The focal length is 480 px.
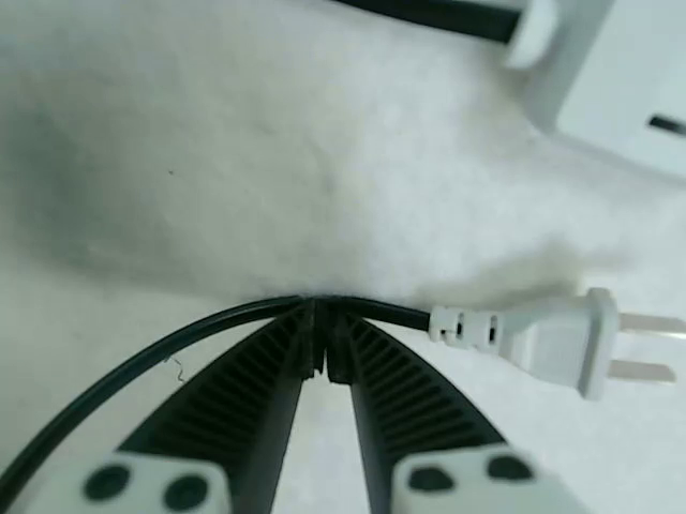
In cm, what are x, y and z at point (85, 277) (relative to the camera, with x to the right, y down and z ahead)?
(-7.9, 0.6, 14.4)

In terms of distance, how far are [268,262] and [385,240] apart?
3.5 cm

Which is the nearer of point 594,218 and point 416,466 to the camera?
point 416,466

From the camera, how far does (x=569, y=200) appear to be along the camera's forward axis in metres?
0.131

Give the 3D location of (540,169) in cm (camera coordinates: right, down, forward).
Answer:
(4.9, -2.3, 12.6)

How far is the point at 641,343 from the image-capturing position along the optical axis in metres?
0.151

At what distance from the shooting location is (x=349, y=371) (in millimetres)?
115

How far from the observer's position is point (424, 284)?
0.475 feet

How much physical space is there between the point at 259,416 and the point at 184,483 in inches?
0.81

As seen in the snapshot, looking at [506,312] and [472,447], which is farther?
[506,312]

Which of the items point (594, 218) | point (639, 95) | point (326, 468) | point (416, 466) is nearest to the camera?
point (416, 466)

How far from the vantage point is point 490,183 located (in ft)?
0.421

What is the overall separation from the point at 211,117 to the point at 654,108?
9.9 centimetres

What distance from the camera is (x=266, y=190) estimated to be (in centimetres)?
13.0

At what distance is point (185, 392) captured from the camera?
0.097 m

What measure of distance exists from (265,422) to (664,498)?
0.175 m

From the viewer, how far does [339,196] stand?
13.1 cm
